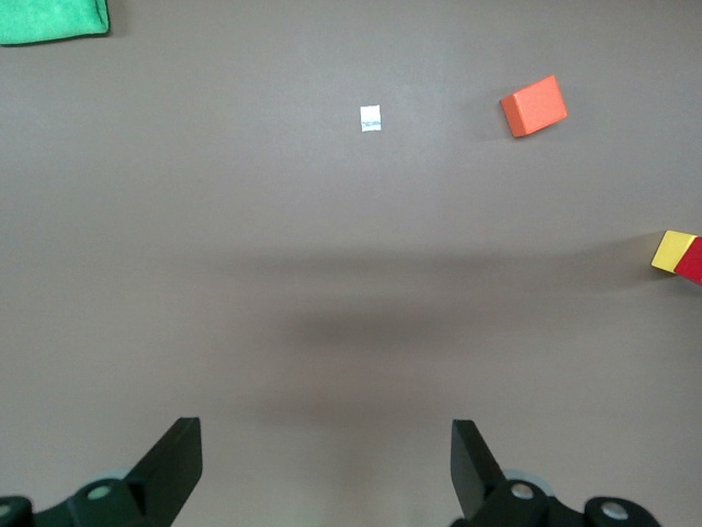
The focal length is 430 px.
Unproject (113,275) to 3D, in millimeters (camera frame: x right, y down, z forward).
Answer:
(-336, 9, 589)

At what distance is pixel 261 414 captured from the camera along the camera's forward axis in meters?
0.629

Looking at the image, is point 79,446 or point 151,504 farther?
point 79,446

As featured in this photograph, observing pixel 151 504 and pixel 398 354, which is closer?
pixel 151 504

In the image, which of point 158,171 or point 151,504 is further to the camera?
point 158,171

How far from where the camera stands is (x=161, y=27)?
0.516 meters

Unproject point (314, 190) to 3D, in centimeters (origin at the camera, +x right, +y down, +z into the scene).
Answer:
(-5.2, -10.1, 55.4)

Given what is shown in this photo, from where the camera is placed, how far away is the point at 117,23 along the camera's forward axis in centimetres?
51.6

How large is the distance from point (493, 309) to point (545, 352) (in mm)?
101

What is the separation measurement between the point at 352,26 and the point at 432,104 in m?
0.134

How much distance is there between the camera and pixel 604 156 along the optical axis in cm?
53.2

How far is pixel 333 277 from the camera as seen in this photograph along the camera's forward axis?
0.578m

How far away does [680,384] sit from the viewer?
1.958 feet

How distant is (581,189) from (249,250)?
1.449ft

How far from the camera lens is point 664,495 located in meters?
0.636

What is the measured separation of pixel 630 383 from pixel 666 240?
20.7 cm

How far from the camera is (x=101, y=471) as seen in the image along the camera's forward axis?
2.166ft

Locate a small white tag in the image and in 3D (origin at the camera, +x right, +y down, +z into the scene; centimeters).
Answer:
(372,116), at (2.2, -18.9, 53.1)
